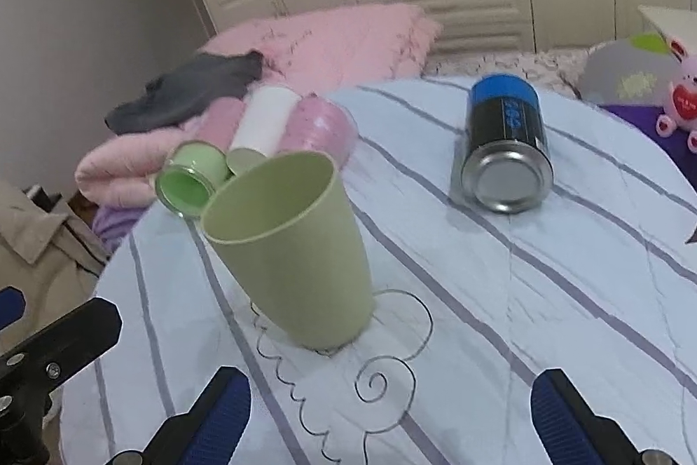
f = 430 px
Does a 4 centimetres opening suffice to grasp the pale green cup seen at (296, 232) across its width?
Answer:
No
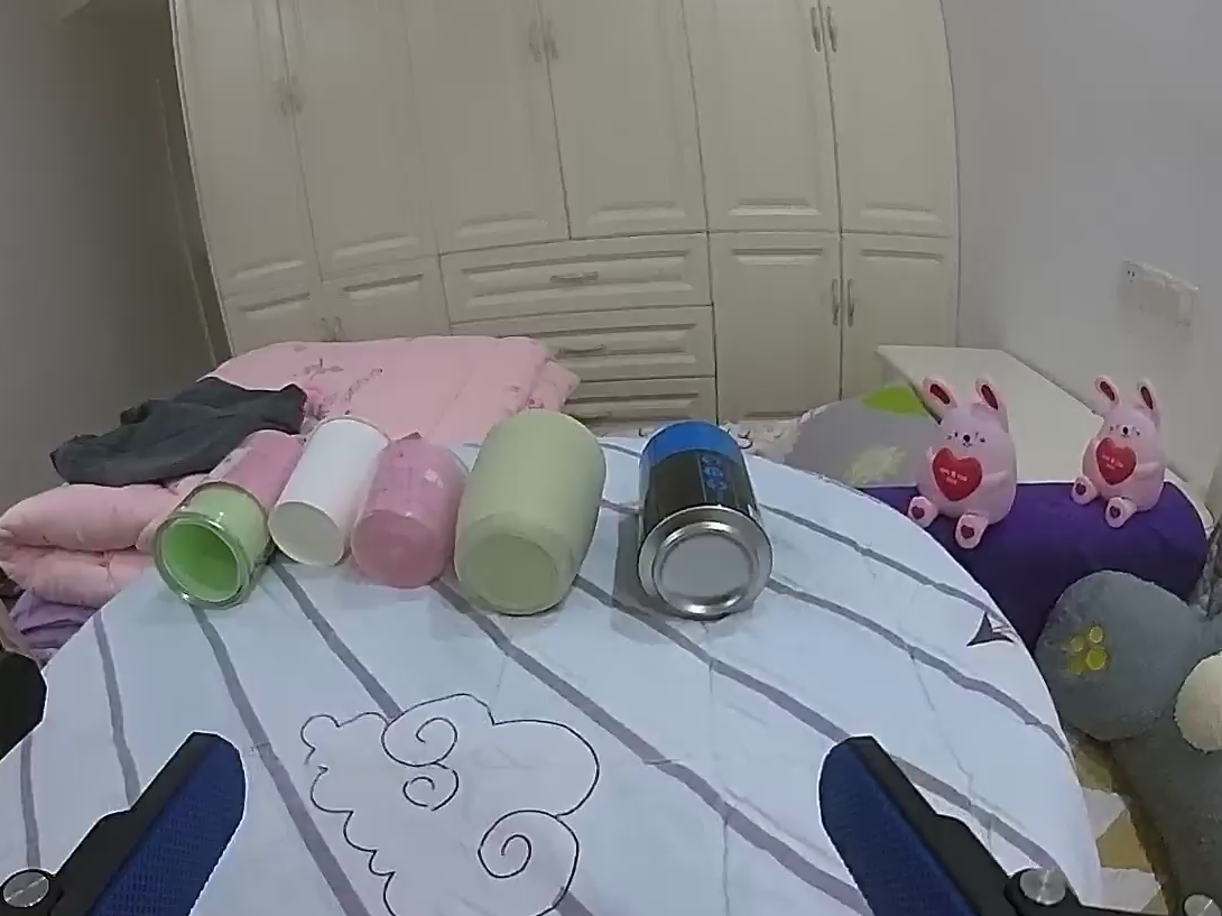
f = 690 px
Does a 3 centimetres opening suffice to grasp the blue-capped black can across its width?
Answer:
No
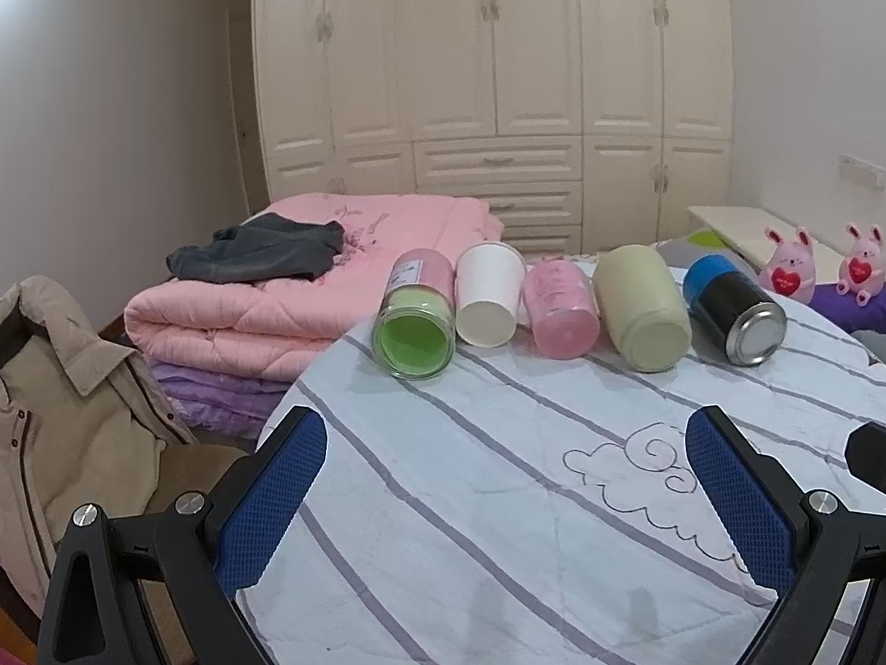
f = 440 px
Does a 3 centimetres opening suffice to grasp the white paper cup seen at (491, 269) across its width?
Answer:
No
